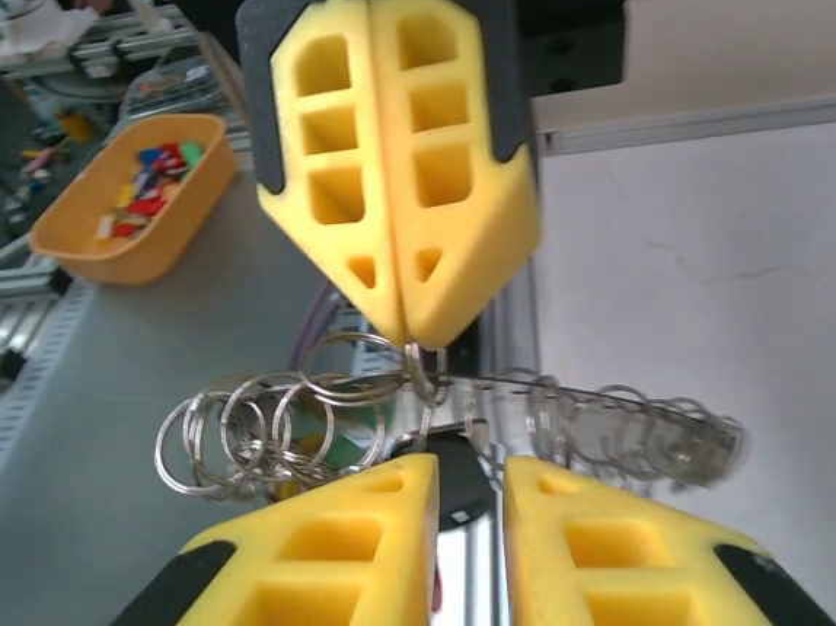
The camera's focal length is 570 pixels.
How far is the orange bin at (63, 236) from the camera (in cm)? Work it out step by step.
Real size ≈ 24.8 cm
Opposite edges: (76, 273), (217, 118)
Size in pixels = √((217 - 76)² + (273 - 118)²) = 210 px
Depth = focal length · real size / size in pixels = 570 · 24.8 / 210 = 67.3 cm
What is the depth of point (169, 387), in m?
0.557
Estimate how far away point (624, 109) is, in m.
0.745
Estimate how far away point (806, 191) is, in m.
0.572
